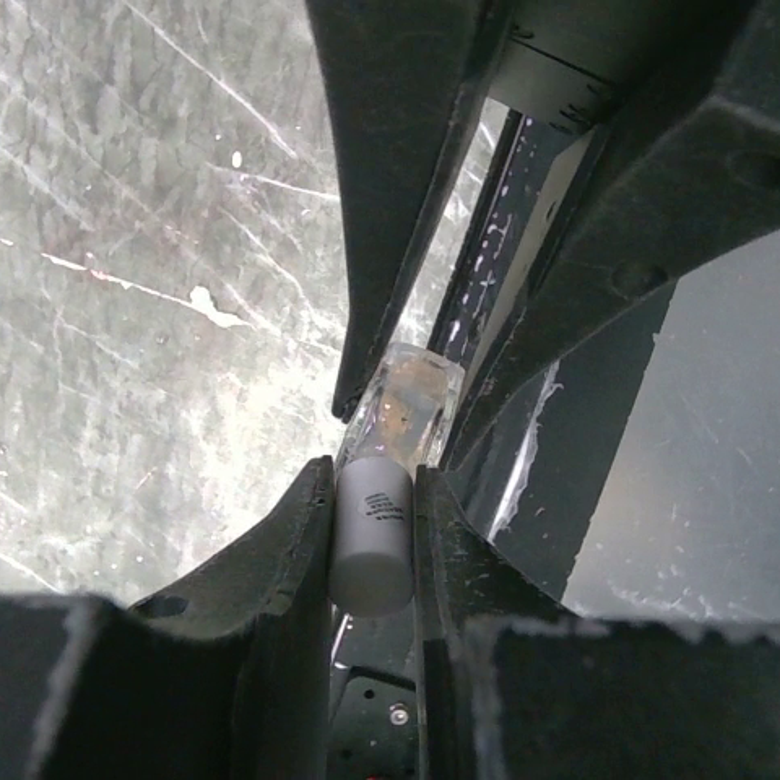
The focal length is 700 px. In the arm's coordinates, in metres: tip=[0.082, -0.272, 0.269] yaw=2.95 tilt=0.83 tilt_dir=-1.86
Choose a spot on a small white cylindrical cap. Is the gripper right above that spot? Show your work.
Small white cylindrical cap: at (369, 564)
Where the gripper would land: (384, 476)
Offset right in the image: about -0.004 m
Offset up in the image: about -0.009 m
Image right, in the arm's axes = (cos(yaw), sin(yaw)) = (cos(2.95), sin(2.95)) = (-0.982, 0.190)
Image up, in the arm's axes = (-sin(yaw), cos(yaw)) = (-0.190, -0.982)
Move = offset right * image right + offset up * image up = -0.004 * (-0.982, 0.190) + (-0.009) * (-0.190, -0.982) = (0.006, 0.008) m
New position = tip + move = (0.082, -0.272) + (0.006, 0.008) = (0.088, -0.264) m
Length of the move = sqrt(0.006^2 + 0.008^2) = 0.010 m
Lined up (within 0.02 m)? 0.010 < 0.02, so yes
